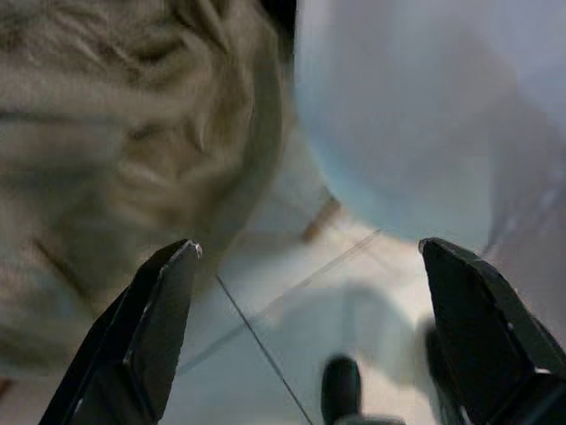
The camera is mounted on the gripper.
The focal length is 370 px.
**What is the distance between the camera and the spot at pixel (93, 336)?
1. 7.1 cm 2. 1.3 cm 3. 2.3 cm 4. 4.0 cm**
1

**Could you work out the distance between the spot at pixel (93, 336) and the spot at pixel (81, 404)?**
1.4 cm

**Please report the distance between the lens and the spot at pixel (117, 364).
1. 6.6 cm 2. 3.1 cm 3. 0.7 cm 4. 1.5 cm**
1

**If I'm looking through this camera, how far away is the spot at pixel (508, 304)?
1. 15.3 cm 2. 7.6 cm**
2

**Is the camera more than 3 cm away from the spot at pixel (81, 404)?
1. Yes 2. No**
1

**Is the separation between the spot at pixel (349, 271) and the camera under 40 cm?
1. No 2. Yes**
1

